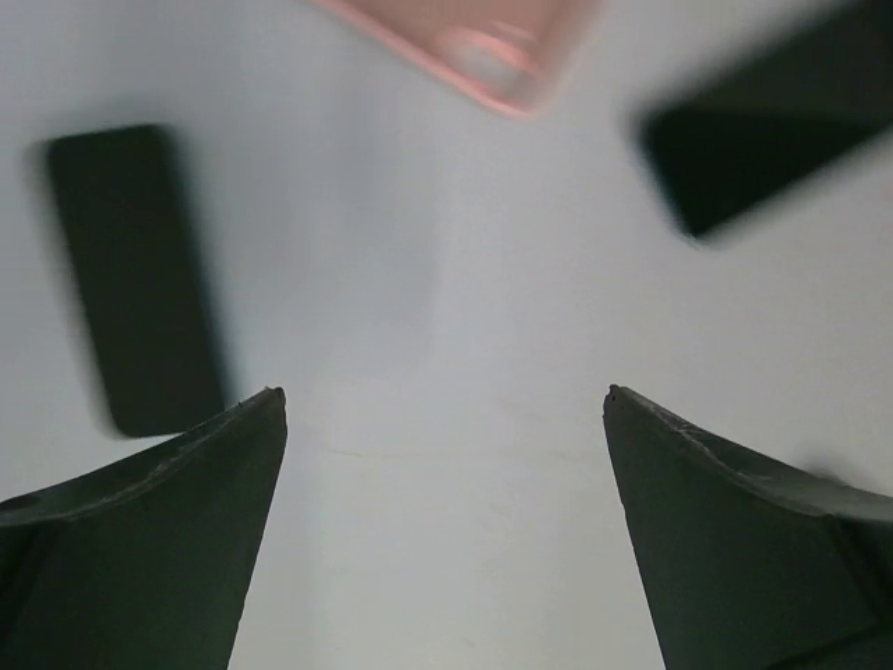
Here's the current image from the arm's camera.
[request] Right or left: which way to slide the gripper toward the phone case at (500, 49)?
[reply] Right
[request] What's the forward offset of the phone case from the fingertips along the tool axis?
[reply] 6.9 inches
